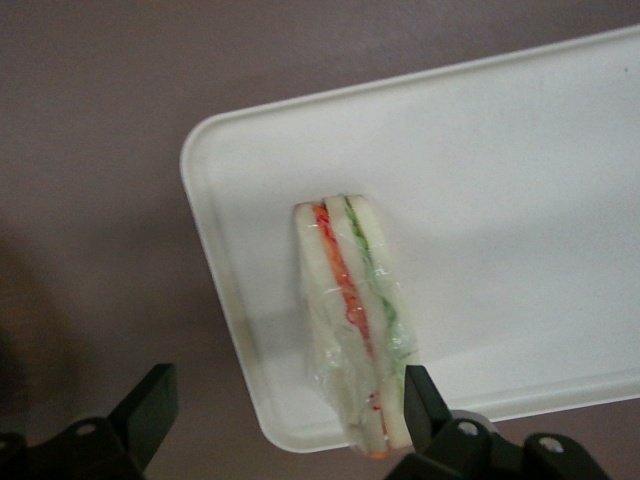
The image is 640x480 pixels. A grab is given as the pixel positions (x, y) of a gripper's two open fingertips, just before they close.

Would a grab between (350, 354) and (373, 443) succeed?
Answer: No

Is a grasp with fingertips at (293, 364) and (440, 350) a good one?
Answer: Yes

